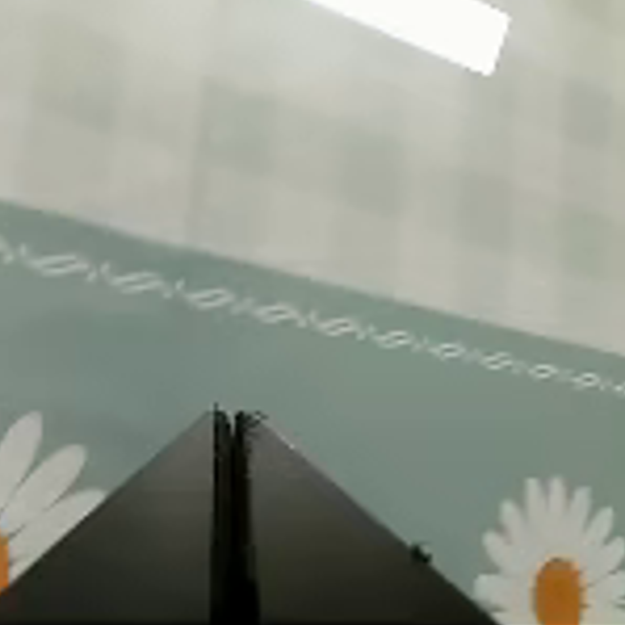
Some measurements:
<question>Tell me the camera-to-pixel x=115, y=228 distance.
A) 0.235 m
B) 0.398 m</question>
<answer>B</answer>
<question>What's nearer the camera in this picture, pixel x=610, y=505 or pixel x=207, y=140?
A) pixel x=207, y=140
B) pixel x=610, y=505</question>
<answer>A</answer>
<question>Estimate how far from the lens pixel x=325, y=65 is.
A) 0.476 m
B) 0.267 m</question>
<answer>A</answer>
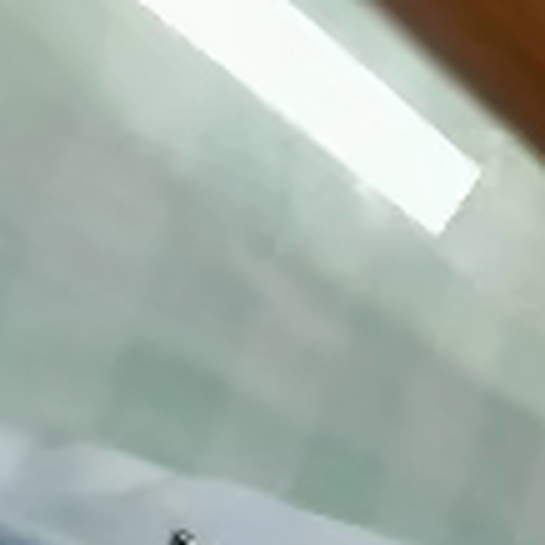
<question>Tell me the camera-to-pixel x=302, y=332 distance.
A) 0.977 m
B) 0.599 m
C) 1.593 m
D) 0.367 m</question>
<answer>D</answer>
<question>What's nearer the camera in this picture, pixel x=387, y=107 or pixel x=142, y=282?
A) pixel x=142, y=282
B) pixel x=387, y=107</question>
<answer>A</answer>
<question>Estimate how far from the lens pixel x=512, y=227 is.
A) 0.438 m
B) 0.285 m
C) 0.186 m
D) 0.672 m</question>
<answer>A</answer>
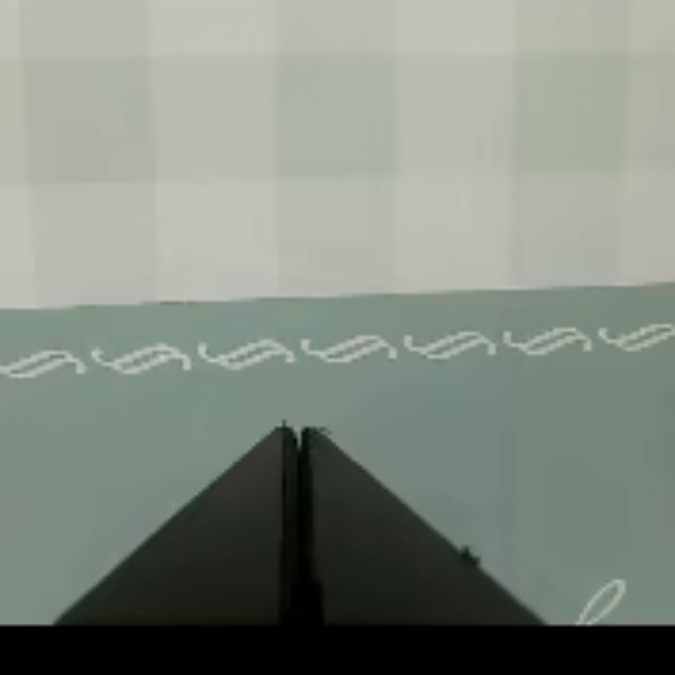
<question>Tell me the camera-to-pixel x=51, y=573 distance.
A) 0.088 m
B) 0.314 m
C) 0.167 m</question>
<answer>B</answer>
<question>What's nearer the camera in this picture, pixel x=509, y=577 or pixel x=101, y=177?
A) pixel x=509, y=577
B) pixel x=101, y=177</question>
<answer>B</answer>
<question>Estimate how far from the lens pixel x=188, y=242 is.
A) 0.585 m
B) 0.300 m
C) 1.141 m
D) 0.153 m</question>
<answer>B</answer>
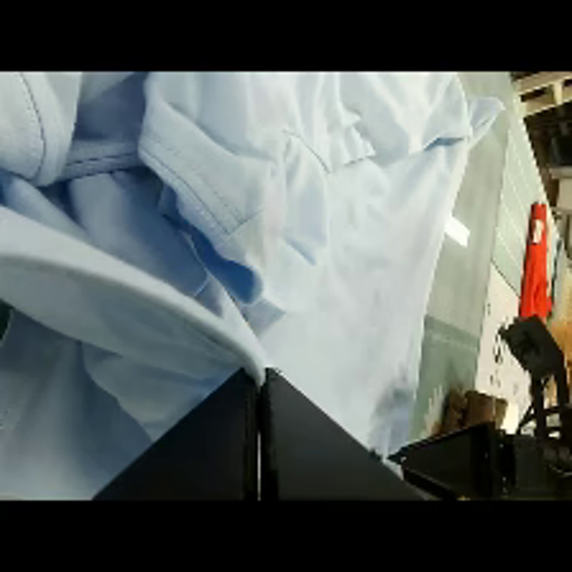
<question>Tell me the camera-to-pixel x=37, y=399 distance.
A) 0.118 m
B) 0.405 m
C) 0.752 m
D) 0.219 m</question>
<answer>D</answer>
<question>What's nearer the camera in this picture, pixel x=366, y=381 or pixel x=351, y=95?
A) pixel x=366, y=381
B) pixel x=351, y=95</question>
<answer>B</answer>
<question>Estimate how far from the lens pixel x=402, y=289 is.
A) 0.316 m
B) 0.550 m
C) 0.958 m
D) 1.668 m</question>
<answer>B</answer>
